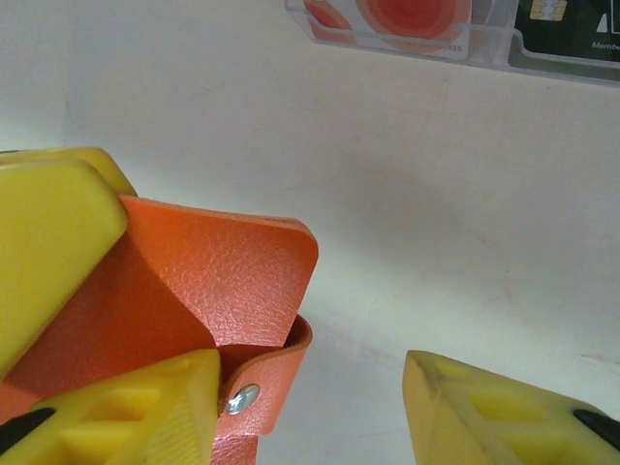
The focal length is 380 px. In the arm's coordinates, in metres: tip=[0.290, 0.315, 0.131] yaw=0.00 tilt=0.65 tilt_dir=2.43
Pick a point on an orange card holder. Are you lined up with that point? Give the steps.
Orange card holder: at (214, 281)
Where the gripper would land if it went straight down: (427, 287)
Error right in the image ≈ -0.011 m
Error up in the image ≈ 0.024 m
Image right, in the arm's axes = (cos(yaw), sin(yaw)) = (cos(0.00), sin(0.00)) = (1.000, 0.000)
Image up, in the arm's axes = (-sin(yaw), cos(yaw)) = (0.000, 1.000)
Move = error right · image right + error up · image up = -0.011 · (1.000, 0.000) + 0.024 · (0.000, 1.000) = (-0.011, 0.024) m
Target = tip + move = (0.290, 0.315) + (-0.011, 0.024) = (0.279, 0.339) m
Distance to move = √((-0.011)² + 0.024²) = 0.026 m
Lined up (within 0.02 m)? 0.026 ≥ 0.02, so no
